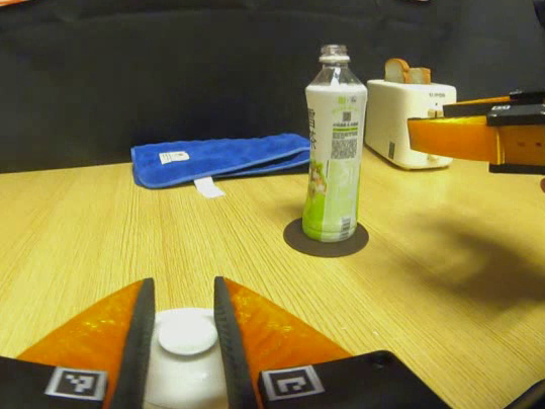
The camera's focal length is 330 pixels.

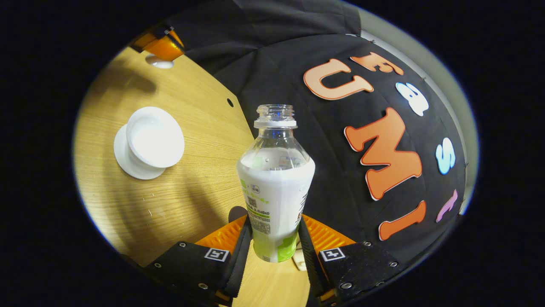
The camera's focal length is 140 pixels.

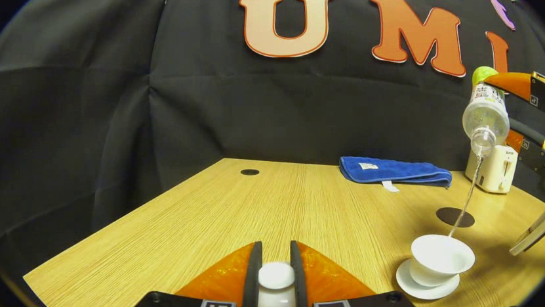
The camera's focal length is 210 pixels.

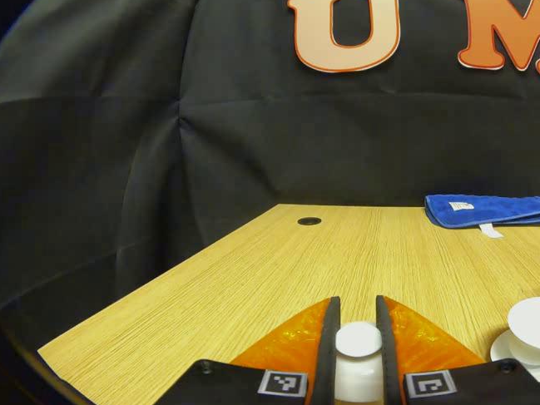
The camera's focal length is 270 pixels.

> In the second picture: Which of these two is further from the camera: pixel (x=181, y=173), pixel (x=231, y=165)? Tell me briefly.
Pixel (x=231, y=165).
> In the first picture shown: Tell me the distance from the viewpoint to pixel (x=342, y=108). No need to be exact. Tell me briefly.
Close to 28 cm.
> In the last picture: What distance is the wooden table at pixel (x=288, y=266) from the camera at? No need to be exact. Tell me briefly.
It's about 42 cm away.
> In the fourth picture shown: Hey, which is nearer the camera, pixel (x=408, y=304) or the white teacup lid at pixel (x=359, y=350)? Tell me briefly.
The white teacup lid at pixel (x=359, y=350) is closer.
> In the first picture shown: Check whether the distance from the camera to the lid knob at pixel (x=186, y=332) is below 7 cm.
No
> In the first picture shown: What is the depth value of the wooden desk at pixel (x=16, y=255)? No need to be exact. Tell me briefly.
About 28 cm from the camera.
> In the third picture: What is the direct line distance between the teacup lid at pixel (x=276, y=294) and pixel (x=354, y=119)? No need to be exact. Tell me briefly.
Somewhere around 65 cm.
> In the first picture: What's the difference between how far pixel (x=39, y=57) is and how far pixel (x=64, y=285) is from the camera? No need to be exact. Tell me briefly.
Around 16 cm deeper.
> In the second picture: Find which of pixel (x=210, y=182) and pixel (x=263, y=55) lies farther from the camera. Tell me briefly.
It's pixel (x=263, y=55).
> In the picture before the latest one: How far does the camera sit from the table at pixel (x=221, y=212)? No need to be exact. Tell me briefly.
38 cm, roughly.
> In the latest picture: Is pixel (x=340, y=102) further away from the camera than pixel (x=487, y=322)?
Yes
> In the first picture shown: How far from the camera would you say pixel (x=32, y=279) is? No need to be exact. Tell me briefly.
Looks like 25 cm.
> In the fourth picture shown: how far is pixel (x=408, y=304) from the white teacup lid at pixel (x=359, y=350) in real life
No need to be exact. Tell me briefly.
~23 cm
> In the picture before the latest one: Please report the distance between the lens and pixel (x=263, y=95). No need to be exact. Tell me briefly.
Roughly 66 cm.
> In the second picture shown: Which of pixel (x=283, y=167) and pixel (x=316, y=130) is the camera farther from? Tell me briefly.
Probably pixel (x=316, y=130).
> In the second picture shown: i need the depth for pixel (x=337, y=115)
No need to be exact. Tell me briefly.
Close to 48 cm.
